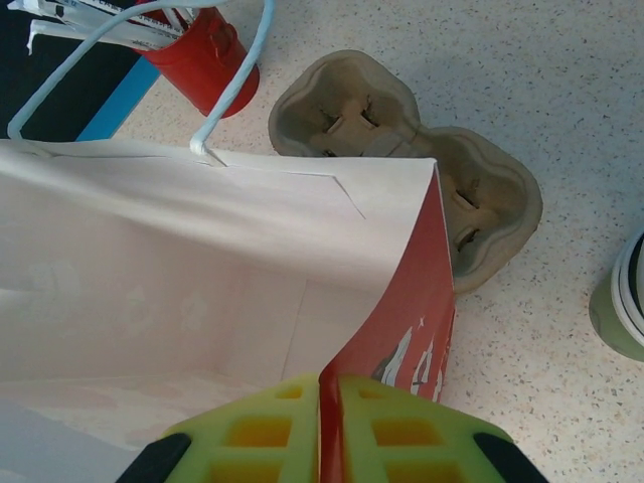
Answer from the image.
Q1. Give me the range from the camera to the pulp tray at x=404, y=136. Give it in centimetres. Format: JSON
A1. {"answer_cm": 28.8}

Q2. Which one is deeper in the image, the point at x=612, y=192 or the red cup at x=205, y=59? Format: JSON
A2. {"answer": "red cup at x=205, y=59"}

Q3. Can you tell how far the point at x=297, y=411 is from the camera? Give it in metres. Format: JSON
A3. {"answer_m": 0.070}

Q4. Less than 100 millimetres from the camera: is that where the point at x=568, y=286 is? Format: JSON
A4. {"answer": false}

